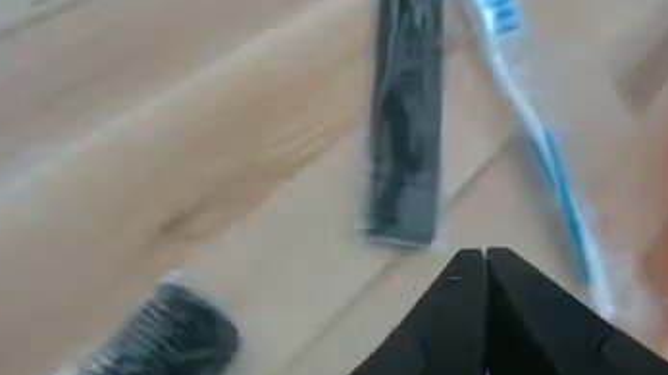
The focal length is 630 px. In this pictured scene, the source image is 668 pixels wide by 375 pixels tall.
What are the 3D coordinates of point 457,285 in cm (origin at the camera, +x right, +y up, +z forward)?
(1.7, -1.4, 8.6)

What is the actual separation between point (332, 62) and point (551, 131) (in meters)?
0.11

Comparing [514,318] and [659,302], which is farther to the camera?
[659,302]

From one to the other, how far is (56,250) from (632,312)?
0.24 metres

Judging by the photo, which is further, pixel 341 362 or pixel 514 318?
pixel 341 362

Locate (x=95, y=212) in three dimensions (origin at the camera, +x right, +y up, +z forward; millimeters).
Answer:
(-63, -6, 179)

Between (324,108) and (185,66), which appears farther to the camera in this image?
(324,108)

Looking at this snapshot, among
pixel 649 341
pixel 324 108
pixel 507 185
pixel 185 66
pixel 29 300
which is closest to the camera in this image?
pixel 29 300

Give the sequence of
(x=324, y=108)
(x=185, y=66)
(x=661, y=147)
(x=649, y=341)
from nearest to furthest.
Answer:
(x=185, y=66), (x=324, y=108), (x=649, y=341), (x=661, y=147)

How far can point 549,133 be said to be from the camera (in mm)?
261

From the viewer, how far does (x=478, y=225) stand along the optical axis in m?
0.24

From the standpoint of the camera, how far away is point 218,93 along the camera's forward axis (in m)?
0.20

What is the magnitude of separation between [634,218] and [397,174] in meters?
0.14

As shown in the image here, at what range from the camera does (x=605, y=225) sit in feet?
0.91

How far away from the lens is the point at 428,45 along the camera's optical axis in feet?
0.80

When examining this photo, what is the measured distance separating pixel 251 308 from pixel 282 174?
4.3 centimetres

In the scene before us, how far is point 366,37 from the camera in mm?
233

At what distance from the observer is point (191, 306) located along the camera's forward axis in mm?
185

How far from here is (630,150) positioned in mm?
298

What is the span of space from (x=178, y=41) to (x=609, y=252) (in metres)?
0.20

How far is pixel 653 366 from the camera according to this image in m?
0.06

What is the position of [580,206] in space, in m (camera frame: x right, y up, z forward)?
(0.109, -0.009, 0.263)

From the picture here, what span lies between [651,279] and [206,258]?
0.703 feet
